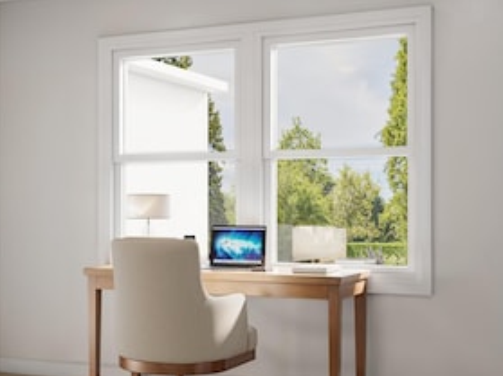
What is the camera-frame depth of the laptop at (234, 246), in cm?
521.1
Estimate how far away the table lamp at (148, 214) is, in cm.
531.2
